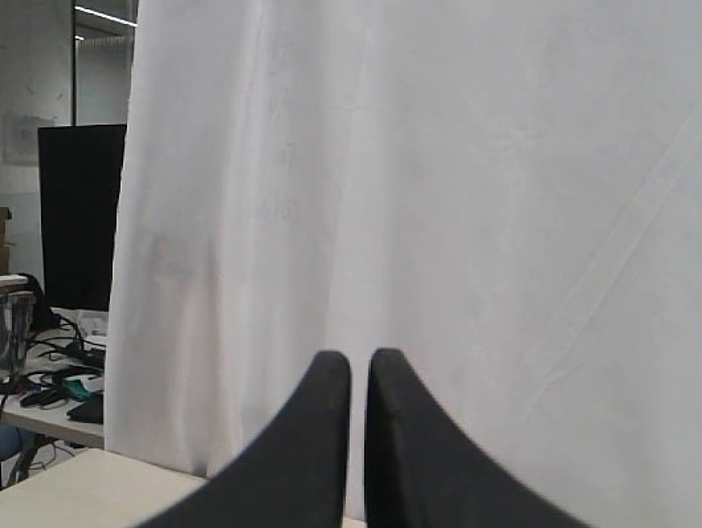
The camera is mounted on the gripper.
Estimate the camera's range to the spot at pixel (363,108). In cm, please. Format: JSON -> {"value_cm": 80.1}
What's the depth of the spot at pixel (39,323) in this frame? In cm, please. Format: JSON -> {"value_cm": 152.6}
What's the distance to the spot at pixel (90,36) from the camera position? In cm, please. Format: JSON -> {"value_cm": 488.9}
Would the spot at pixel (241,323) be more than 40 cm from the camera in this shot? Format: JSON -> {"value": true}
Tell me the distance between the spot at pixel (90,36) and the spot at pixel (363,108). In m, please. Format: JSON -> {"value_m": 4.790}
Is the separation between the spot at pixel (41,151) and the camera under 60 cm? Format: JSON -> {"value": false}
